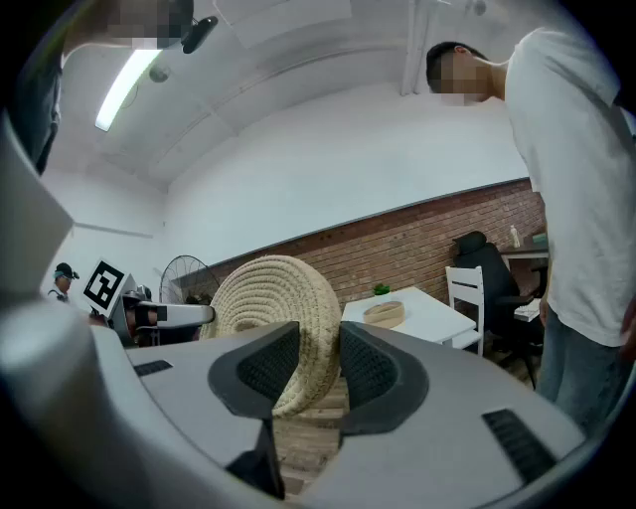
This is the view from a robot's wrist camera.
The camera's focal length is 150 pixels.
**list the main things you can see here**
gripper jaws, round woven object, white table, white chair, black office chair, fan, people

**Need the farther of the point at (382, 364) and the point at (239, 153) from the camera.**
the point at (239, 153)

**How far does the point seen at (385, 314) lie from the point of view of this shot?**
roughly 69 cm

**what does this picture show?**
a gripper's dark jaws are at a round woven beige object in a room with a brick-patterned lower wall and a few people around.

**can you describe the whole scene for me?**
it's a wide fisheye view from a gripper in a room with white upper walls and brick-patterned lower walls. a round woven piece sits at the jaws, with a white table and chairs behind it. someone in a white t-shirt and jeans stands on the right, and other people are partly visible on the left.

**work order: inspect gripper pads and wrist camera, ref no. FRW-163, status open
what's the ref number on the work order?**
FRW-163

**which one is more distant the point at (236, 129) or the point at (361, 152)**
the point at (236, 129)

